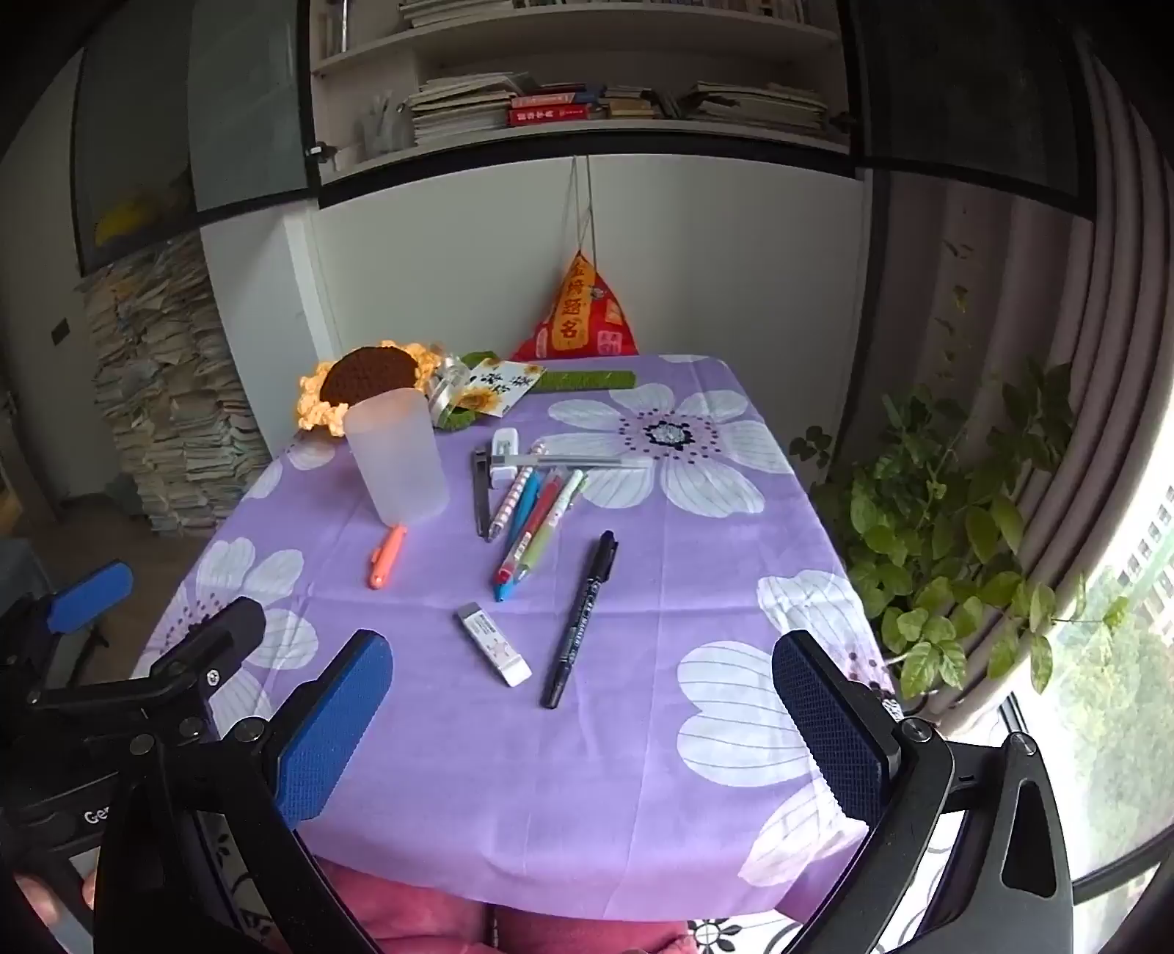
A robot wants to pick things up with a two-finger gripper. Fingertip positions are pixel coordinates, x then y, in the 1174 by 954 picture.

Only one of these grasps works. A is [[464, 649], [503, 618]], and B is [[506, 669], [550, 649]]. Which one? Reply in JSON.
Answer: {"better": "A", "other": "finger_hits_object"}

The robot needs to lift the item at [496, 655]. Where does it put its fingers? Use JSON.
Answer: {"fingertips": [[466, 659], [516, 627]]}

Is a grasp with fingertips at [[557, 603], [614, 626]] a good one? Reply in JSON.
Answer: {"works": true}

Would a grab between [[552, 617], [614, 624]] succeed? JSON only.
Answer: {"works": true}

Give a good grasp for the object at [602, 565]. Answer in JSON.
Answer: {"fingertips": [[566, 599], [610, 616]]}

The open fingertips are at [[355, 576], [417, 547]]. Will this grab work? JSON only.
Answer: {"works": false, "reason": "blocked"}

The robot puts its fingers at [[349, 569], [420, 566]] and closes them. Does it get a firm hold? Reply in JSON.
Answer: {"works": true}

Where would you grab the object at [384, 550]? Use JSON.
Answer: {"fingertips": [[363, 560], [412, 557]]}

